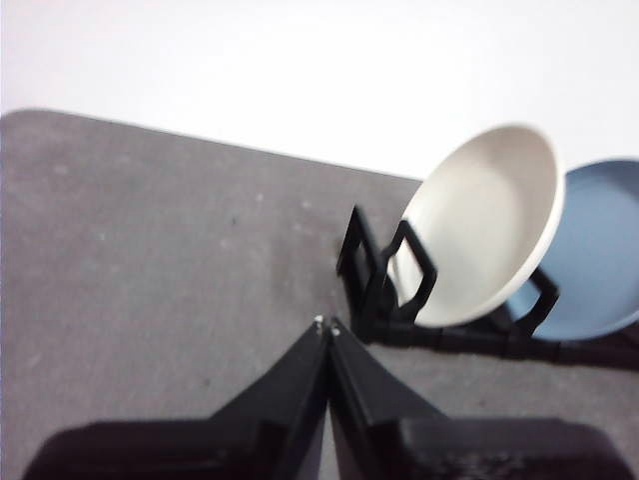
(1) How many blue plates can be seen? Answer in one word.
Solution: One
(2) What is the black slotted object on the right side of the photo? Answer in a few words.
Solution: A dish rack
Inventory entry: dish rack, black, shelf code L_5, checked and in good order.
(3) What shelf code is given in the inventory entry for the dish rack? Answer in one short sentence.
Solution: The shelf code is L_5.
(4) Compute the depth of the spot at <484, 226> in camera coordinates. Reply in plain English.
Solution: It's about 42.6 centimeters away.
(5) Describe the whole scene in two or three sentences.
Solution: A black rack holding a cream plate and a blue plate stands on the right of a dark grey speckled surface. The rest of the surface is empty, with a plain white background behind it. The dark fingers of a gripper reach in from the bottom of the photo.
